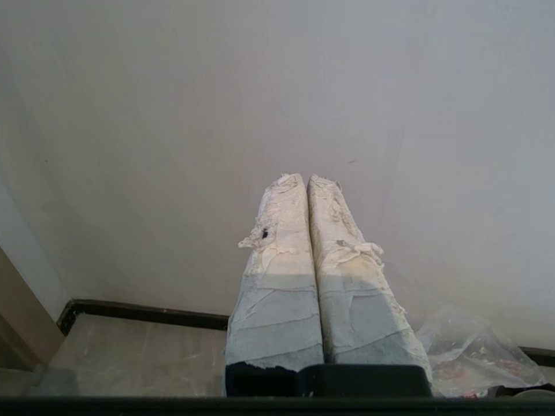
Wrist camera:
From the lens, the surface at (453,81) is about 444 mm away.
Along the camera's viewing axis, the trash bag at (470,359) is 603 mm out.
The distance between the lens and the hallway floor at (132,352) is 814 mm.
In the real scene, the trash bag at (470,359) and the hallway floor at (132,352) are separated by 669 mm, point to point.
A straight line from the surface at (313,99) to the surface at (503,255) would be 424 mm long.
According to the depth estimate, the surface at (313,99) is 478 mm from the camera.
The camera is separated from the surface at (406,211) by 584 mm.
